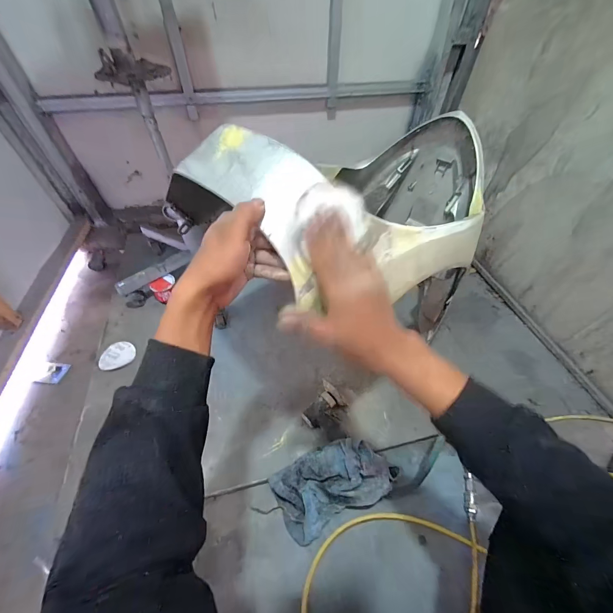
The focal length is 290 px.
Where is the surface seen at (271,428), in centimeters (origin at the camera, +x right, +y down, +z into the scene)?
(-8.2, 28.6, 68.9)

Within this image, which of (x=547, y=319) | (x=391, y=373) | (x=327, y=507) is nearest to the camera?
(x=391, y=373)

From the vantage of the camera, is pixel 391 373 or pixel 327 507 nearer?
pixel 391 373

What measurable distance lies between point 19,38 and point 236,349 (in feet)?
3.640

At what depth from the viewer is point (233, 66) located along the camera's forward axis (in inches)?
40.34

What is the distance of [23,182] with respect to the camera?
35.56 inches

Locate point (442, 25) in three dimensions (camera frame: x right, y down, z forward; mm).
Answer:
(462, -952, 999)

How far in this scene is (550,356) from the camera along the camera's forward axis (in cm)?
80.7

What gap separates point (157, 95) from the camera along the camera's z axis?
960mm

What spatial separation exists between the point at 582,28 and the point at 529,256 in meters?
0.530

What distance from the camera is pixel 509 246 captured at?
918 millimetres

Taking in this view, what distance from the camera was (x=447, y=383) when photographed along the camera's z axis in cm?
28.9

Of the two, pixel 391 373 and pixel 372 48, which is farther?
pixel 372 48

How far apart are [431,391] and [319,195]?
9.00 inches

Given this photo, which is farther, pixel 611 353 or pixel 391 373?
pixel 611 353

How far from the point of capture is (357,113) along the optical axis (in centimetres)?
115.6

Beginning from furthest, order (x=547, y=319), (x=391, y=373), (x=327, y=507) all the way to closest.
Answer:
(x=547, y=319) > (x=327, y=507) > (x=391, y=373)

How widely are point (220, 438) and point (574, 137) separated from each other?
111.2cm

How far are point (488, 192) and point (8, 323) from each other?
4.792 feet

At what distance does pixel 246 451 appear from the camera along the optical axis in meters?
0.671

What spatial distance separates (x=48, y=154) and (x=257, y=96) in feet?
2.570

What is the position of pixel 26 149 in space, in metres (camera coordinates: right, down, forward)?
(-0.976, -0.546, 1.025)

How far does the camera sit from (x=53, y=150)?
105.7 cm
